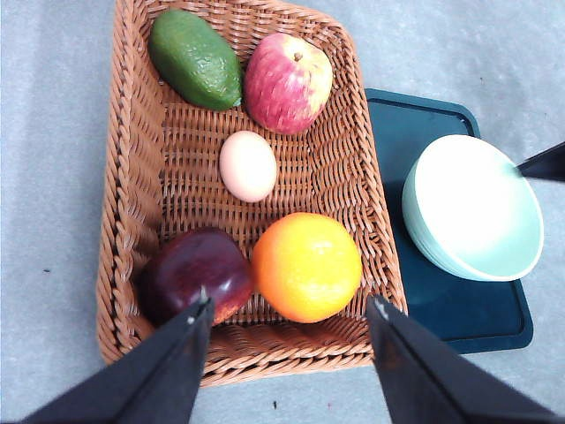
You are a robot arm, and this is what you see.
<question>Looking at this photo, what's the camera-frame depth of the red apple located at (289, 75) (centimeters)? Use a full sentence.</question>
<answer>The red apple located at (289, 75) has a depth from the camera of 30.0 cm.</answer>
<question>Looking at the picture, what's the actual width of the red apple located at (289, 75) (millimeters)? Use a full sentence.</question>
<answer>In reality, the red apple located at (289, 75) is 67 mm wide.</answer>
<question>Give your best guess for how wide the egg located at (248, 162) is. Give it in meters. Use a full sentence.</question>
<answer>The breadth of the egg located at (248, 162) is about 0.043 m.</answer>
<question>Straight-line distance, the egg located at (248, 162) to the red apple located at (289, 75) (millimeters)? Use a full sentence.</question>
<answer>Going straight from the egg located at (248, 162) to the red apple located at (289, 75) covers 72 mm.</answer>
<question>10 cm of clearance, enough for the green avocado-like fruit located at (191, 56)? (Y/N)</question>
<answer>Y</answer>
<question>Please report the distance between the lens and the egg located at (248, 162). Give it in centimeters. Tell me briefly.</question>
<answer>The depth of the egg located at (248, 162) is 29.5 cm.</answer>
